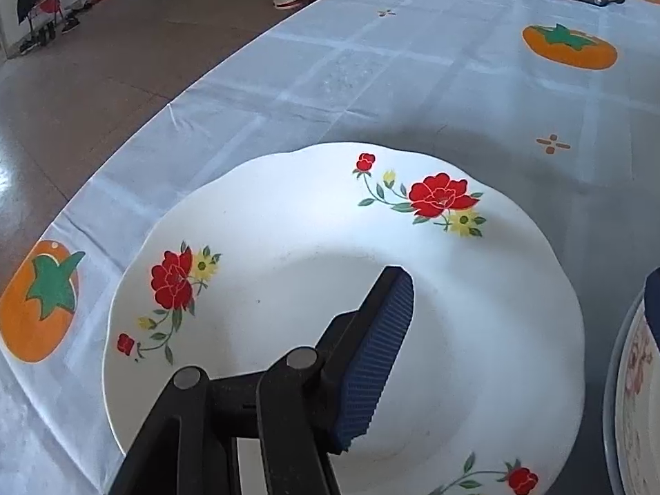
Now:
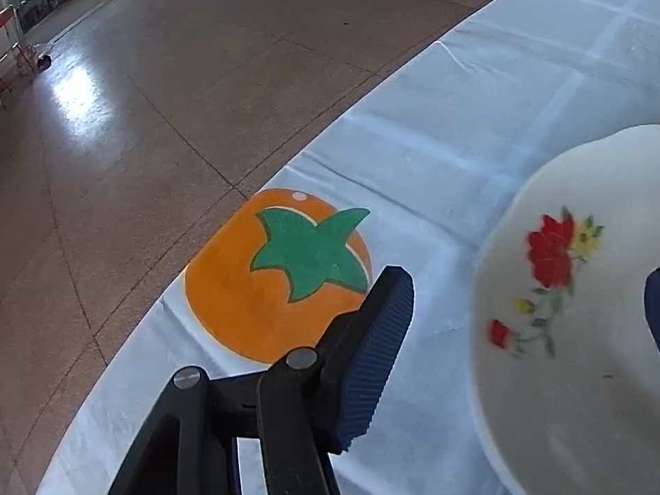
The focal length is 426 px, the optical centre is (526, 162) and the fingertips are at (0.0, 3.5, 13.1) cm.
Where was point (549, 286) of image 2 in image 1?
[169, 308]
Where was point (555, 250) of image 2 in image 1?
[174, 279]
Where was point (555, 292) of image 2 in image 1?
[176, 311]
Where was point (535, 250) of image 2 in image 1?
[157, 280]
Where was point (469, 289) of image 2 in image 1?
[110, 311]
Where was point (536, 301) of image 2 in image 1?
[156, 319]
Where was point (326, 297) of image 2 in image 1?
[56, 316]
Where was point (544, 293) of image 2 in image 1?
[164, 313]
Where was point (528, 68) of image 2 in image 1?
[222, 118]
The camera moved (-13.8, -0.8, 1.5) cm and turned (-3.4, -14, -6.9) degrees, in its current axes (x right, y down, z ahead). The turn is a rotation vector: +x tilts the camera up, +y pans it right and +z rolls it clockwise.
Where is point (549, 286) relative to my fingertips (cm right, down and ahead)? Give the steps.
Same point in image 1: (169, 308)
Lens distortion: too large to triangulate
Depth by eye: about 14.0 cm
Right of the camera = (x - centre x) * depth / focal length = (549 - 526) * 14.0 / 426 = 0.8 cm
Down from the camera = (y - centre y) * depth / focal length = (286 - 162) * 14.0 / 426 = 4.1 cm
Offset = (right, down, depth) - fingertips = (0.8, 4.1, 14.0) - (0.0, 3.5, 13.1) = (0.8, 0.6, 0.9) cm
Between the fingers? maybe
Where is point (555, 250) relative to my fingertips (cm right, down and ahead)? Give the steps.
Same point in image 1: (174, 279)
Lens distortion: too large to triangulate
Depth by eye: about 14.8 cm
Right of the camera = (x - centre x) * depth / focal length = (555 - 526) * 14.8 / 426 = 1.0 cm
Down from the camera = (y - centre y) * depth / focal length = (250 - 162) * 14.8 / 426 = 3.1 cm
Offset = (right, down, depth) - fingertips = (1.0, 3.1, 14.8) - (0.0, 3.5, 13.1) = (1.0, -0.4, 1.7) cm
Between the fingers? no
